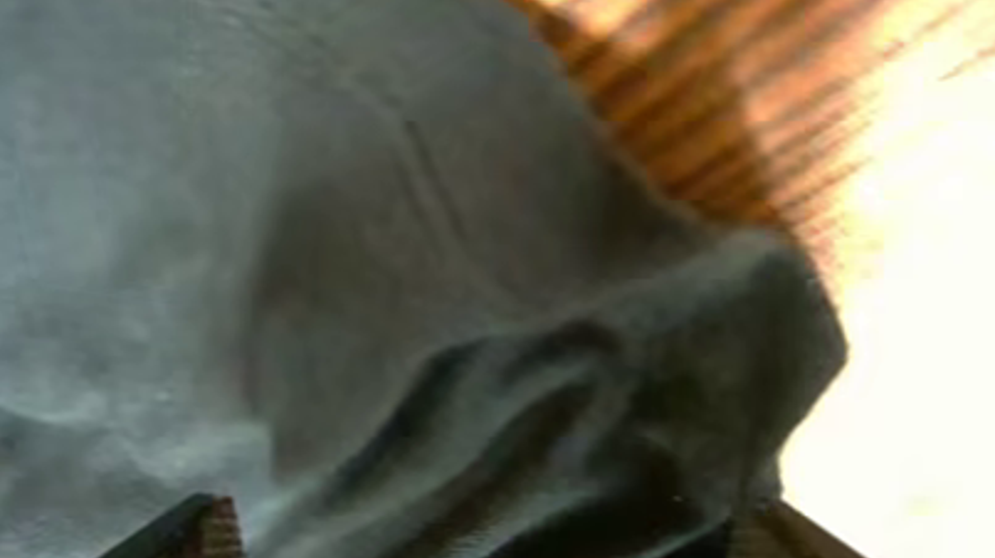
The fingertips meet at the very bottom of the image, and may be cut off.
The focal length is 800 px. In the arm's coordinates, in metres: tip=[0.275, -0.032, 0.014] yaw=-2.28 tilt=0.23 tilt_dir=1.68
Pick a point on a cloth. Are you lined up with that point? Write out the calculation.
Cloth: at (179, 220)
Spot straight below the gripper: (503, 421)
Error right in the picture ≈ -0.042 m
Error up in the picture ≈ 0.027 m
Picture right, in the arm's axes = (cos(yaw), sin(yaw)) = (cos(-2.28), sin(-2.28)) = (-0.651, -0.759)
Picture up, in the arm's axes = (-sin(yaw), cos(yaw)) = (0.759, -0.651)
Move = error right × picture right + error up × picture up = -0.042 × (-0.651, -0.759) + 0.027 × (0.759, -0.651) = (0.048, 0.014) m
New position = tip + move = (0.275, -0.032) + (0.048, 0.014) = (0.323, -0.018) m
Length of the move = √(0.048² + 0.014²) = 0.050 m
Lined up (within 0.02 m)? 0.050 ≥ 0.02, so no
